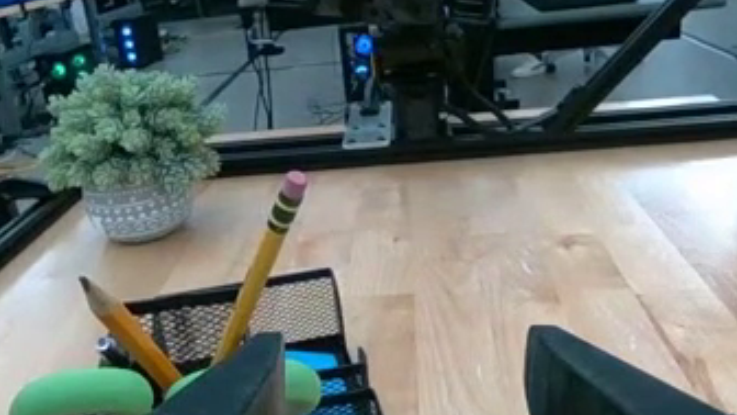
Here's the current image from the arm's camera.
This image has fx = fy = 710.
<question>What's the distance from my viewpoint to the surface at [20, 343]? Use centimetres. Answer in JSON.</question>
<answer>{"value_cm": 47.2}</answer>
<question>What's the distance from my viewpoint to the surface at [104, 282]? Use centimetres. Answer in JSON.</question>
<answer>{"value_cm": 55.0}</answer>
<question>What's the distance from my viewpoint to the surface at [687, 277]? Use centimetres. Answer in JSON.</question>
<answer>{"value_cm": 47.8}</answer>
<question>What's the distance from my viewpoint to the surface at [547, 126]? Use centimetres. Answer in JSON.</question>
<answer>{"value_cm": 75.1}</answer>
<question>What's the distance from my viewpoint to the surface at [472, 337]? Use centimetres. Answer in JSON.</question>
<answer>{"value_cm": 43.4}</answer>
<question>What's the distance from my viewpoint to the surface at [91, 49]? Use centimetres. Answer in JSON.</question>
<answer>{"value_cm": 533.4}</answer>
